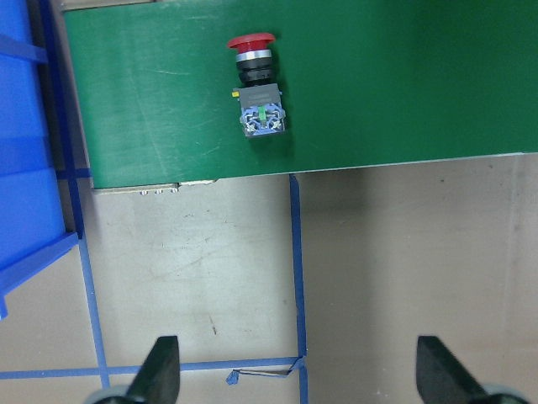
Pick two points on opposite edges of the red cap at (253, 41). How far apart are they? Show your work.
Physical size ≈ 3.9 cm
Opposite edges: (228, 46), (274, 38)
Apparent size = √((274 - 228)² + (46 - 38)²) = 47 px
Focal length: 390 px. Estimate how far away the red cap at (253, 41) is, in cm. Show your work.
Depth = focal length · physical size / apparent size = 390 · 3.9 / 47 = 32.4 cm
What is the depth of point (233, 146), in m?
0.343
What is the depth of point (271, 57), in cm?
32.9
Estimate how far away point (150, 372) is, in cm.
11.8
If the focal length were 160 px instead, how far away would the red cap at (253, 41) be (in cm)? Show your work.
Depth = focal length · physical size / apparent size = 160 · 3.9 / 47 = 13.3 cm
